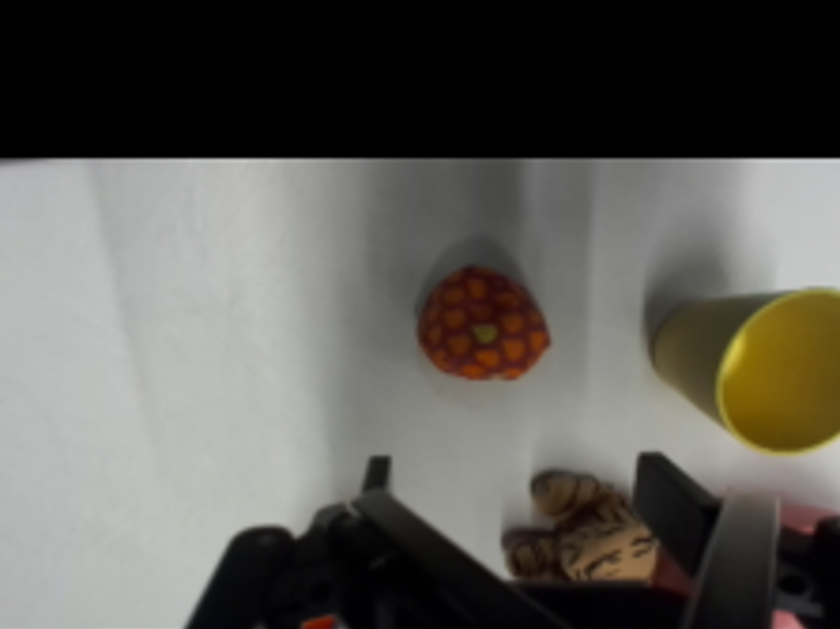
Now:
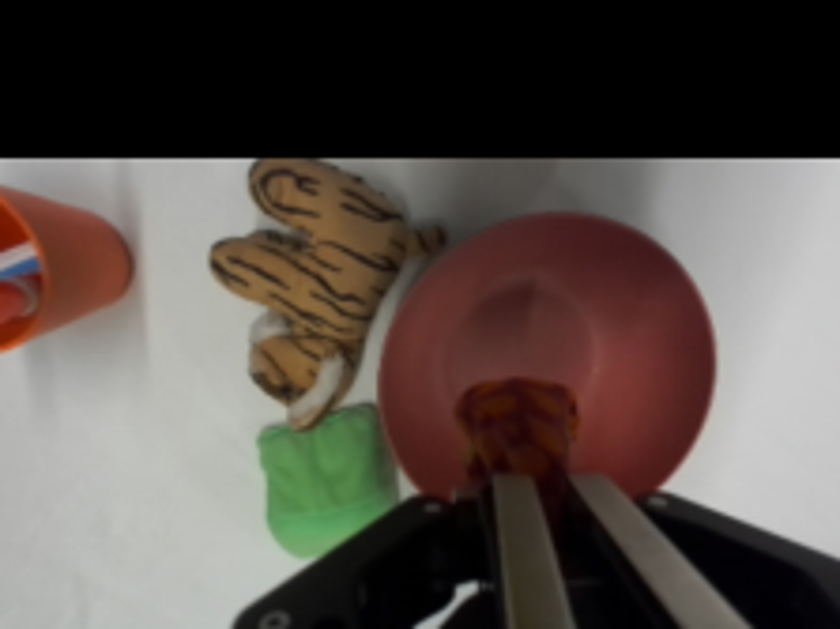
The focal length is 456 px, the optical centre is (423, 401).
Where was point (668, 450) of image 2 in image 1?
out of view
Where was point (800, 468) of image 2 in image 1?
out of view
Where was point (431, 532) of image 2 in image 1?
on the gripper
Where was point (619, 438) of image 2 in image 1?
out of view
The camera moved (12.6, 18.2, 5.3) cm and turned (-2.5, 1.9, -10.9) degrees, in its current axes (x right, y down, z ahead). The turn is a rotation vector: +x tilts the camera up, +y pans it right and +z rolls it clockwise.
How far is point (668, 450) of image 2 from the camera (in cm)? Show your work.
In image 1: out of view, so can't triangulate
Depth ≈ 25.9 cm
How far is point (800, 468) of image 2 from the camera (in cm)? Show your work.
In image 1: out of view, so can't triangulate
Depth ≈ 31.8 cm
